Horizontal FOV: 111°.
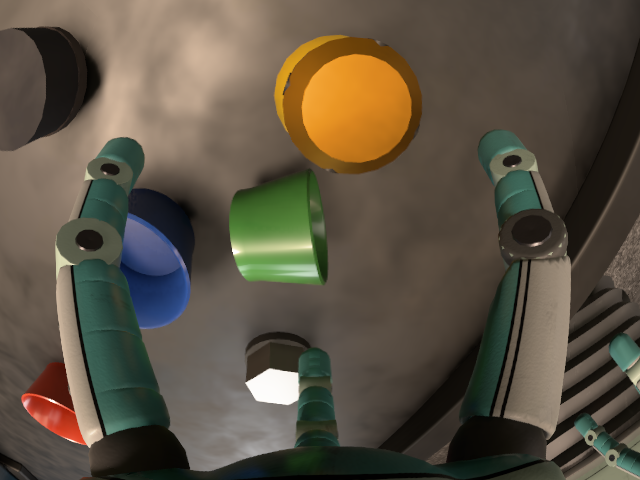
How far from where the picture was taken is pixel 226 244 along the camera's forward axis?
7.96 inches

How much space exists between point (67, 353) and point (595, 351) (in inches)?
20.23

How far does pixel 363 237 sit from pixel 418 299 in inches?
2.96

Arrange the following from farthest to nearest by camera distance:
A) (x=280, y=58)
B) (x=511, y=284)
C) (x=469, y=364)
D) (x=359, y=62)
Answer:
(x=469, y=364)
(x=280, y=58)
(x=359, y=62)
(x=511, y=284)

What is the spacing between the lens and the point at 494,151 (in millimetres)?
99

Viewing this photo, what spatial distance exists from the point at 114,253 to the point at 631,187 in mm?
307

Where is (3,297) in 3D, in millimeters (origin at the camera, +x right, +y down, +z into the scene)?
(-297, 54, 205)

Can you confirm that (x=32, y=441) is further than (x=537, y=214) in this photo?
Yes

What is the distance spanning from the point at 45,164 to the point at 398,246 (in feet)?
0.797

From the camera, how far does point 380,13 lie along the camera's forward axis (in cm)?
14.1

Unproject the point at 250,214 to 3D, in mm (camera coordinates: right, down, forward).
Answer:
(-32, -12, 148)

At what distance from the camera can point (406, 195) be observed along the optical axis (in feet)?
0.647

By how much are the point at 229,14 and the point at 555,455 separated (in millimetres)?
516

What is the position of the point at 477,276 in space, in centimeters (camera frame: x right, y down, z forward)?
(12.4, 2.9, 23.8)

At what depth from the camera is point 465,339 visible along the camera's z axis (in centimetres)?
27.8

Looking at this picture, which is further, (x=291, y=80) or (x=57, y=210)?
(x=57, y=210)

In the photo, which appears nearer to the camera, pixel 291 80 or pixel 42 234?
pixel 291 80

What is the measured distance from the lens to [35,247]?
0.609ft

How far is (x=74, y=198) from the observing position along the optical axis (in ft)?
0.567

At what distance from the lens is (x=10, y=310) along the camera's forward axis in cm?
21.3

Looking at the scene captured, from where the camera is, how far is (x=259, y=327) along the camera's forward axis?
9.49 inches

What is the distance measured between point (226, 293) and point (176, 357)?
3.60 inches

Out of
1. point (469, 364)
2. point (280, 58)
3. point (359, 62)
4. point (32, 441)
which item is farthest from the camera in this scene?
point (32, 441)
